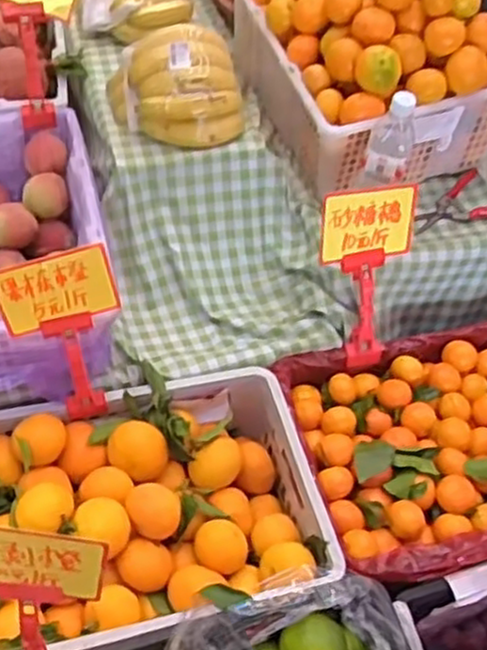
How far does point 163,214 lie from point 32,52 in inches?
11.89

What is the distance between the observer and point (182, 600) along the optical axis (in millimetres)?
856

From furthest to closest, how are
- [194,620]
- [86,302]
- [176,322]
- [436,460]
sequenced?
[176,322], [436,460], [86,302], [194,620]

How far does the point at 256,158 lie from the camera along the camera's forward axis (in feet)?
3.79

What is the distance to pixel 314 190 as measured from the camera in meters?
1.21

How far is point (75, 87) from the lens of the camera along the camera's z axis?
1.31 metres

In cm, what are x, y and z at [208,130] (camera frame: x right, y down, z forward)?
(-5.2, -27.8, 111.4)

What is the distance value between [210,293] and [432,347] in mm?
351

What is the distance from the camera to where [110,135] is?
114.3cm

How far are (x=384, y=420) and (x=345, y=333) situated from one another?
0.489 ft

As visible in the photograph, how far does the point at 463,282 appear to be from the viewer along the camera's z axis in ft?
4.08

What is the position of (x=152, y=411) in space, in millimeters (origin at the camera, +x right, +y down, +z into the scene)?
(-123, 117, 1007)

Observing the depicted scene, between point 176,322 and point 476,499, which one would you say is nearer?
point 476,499

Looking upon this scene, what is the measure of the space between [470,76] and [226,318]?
478 mm

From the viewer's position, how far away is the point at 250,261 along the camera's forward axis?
120.2 centimetres

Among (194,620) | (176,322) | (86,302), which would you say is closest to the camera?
(194,620)

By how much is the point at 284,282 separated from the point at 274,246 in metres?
0.06

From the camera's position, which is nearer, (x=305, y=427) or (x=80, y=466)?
(x=80, y=466)

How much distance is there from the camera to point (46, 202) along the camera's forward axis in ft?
3.77

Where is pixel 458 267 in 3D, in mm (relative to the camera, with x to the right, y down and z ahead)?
(336, -88, 1213)

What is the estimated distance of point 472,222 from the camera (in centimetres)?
122.7

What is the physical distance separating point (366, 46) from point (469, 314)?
0.47 m

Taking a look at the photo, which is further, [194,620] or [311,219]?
[311,219]
